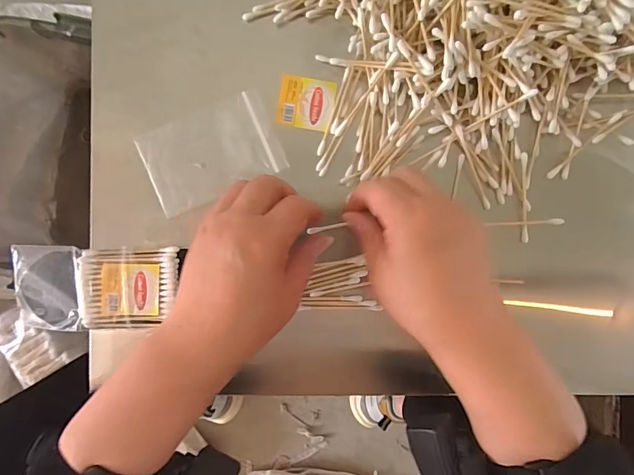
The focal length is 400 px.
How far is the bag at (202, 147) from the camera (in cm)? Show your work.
Edges: (149, 180), (273, 126)
Real span: about 10.5 cm
Span in pixels = sqrt((273 - 149)^2 + (180 - 126)^2) = 135 px
Distance from the camera = focal length * real span / span in pixels = 400 * 10.5 / 135 = 31.1 cm
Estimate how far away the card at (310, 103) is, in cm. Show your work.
Edges: (278, 97), (333, 107)
Real span: about 4.4 cm
Span in pixels = sqrt((333 - 278)^2 + (107 - 97)^2) = 56 px
Distance from the camera = focal length * real span / span in pixels = 400 * 4.4 / 56 = 31.4 cm
